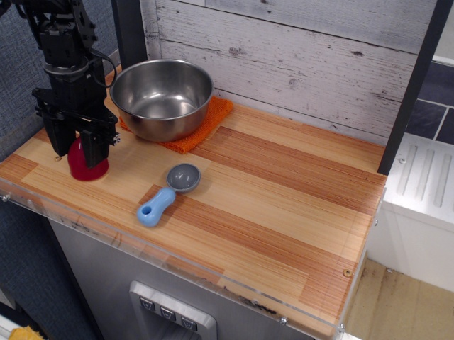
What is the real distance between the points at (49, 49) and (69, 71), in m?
0.025
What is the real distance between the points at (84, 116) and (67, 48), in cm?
6.6
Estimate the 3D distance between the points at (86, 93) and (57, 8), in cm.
9.4
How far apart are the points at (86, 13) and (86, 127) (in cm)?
10.8
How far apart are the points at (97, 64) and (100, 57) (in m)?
0.008
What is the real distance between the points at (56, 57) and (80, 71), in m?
0.023
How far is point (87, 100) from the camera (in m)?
0.423
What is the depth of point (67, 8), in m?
0.353
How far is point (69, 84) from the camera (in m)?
0.396
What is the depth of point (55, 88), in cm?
40.8
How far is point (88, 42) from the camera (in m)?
0.393
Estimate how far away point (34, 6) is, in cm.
33.9
